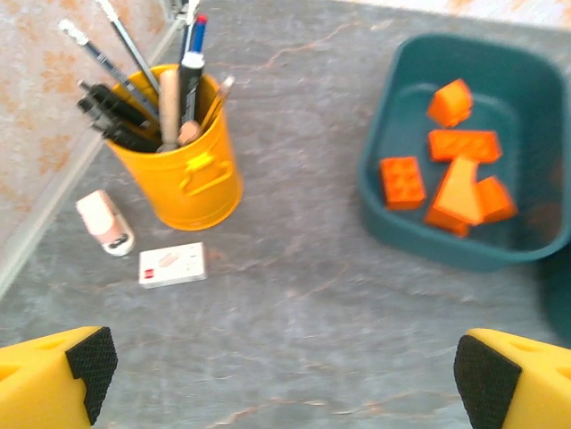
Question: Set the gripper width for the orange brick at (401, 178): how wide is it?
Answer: 3.6 cm

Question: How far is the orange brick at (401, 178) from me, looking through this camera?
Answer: 33.3 cm

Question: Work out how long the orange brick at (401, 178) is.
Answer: 5.2 cm

